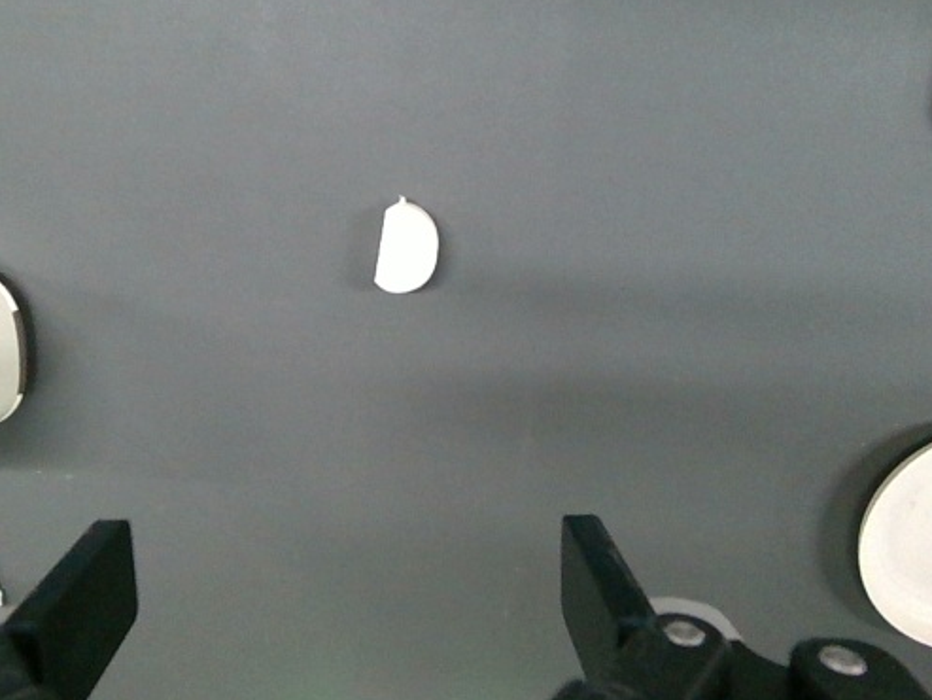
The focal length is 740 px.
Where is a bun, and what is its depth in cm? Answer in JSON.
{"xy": [405, 245], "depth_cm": 52.2}
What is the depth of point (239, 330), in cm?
57.6
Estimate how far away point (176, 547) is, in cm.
62.9
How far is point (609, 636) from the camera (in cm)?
11.7
